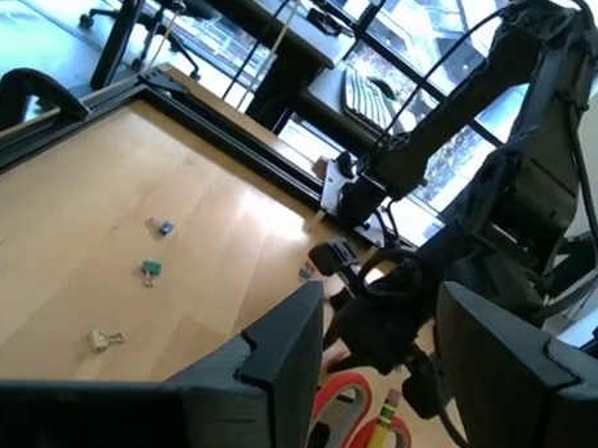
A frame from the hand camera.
How far do you reckon the surface at (244, 362) is from the surface at (341, 255)?
Answer: 34.9cm
Find which of the surface at (244, 362) and the surface at (162, 51) lies farther from the camera.
Answer: the surface at (162, 51)
If you measured straight from the surface at (183, 13) to the surface at (162, 51) with a ruler, what would you get?
Answer: 28.0cm
what is distance of the surface at (309, 326) to the camera
Answer: 8.0cm
How far is the surface at (233, 60) to the surface at (391, 155)?
Answer: 282.9cm
Would you say the surface at (341, 255) or the surface at (183, 13) is farther from the camera?
Answer: the surface at (183, 13)
Work out how far the surface at (391, 155) is from the camera's viewpoint.
Answer: 60.2cm
Range to the surface at (233, 60)?
Answer: 313.9cm
